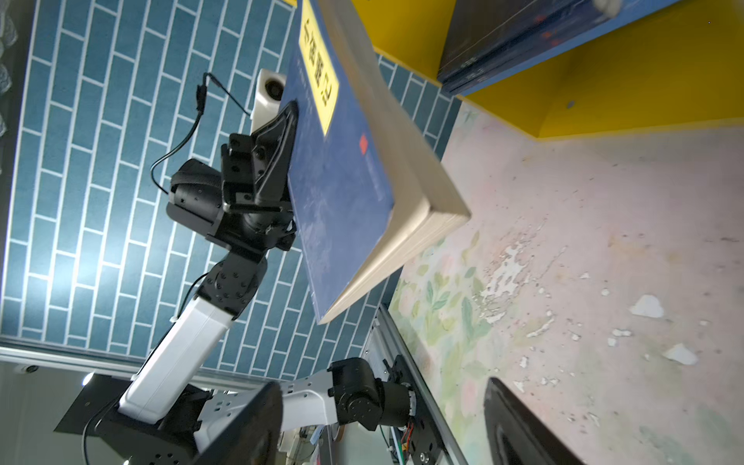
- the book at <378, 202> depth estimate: 10 centimeters
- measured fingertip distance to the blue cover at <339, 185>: 9 centimeters
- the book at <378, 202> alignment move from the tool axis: 0 centimeters right / 6 centimeters up
